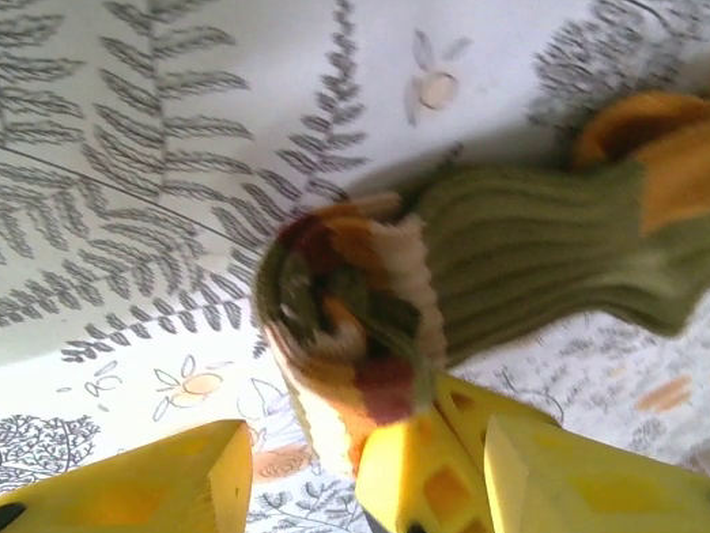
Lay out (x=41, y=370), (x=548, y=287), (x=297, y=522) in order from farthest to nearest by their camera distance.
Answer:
(x=297, y=522)
(x=548, y=287)
(x=41, y=370)

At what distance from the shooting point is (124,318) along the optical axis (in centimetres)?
11.8

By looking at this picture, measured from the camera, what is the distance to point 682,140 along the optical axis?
11.7cm

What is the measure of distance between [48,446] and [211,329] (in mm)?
61

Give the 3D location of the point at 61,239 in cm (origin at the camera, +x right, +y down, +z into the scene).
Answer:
(-5.4, -0.5, 9.7)

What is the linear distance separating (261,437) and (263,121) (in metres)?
0.13

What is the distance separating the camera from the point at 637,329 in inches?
9.16

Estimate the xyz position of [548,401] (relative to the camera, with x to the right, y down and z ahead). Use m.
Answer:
(0.098, 0.068, 0.267)

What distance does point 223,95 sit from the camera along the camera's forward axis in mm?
86

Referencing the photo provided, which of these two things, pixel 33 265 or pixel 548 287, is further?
pixel 548 287

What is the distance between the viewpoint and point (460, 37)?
9.2cm

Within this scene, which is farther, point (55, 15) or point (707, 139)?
point (707, 139)

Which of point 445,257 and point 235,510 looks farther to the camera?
point 445,257

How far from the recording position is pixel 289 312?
0.11 meters

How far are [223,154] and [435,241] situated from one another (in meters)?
0.05

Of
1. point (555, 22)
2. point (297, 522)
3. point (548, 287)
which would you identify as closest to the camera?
point (555, 22)

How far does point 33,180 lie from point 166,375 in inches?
2.69

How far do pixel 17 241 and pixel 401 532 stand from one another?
10.1cm

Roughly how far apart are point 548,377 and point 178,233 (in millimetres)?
190

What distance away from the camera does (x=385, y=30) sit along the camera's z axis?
8.7 centimetres

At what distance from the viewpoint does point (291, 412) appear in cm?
17.9

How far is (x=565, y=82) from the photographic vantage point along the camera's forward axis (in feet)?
0.36

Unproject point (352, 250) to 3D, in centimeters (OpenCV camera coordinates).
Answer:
(0.0, -0.4, 11.8)
